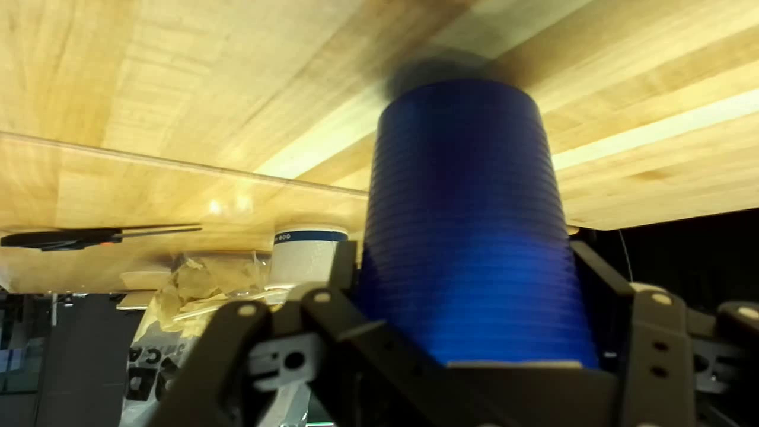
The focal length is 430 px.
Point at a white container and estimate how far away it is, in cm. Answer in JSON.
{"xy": [305, 259], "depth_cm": 42.8}
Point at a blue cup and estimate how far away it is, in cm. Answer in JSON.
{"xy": [465, 196], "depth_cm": 13.4}
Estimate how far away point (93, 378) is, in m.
5.118
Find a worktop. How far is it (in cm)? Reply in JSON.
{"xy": [207, 77], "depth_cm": 16.2}
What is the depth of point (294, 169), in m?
0.267
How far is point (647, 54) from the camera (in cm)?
15.2
